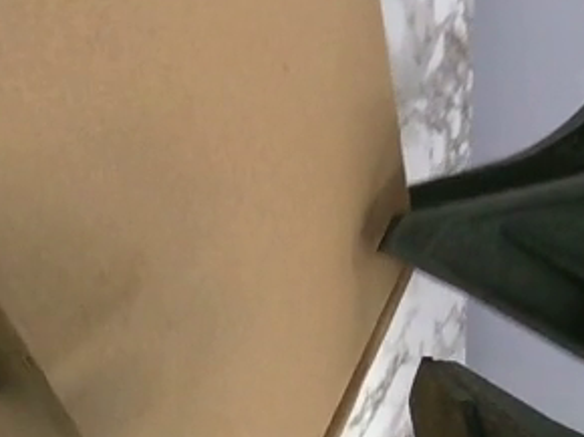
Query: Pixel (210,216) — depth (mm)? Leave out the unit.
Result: 180
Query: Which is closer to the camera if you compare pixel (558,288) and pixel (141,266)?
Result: pixel (141,266)
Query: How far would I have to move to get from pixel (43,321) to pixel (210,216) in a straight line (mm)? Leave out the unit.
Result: 56
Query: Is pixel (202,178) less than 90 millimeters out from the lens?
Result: no
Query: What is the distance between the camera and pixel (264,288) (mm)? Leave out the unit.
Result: 207
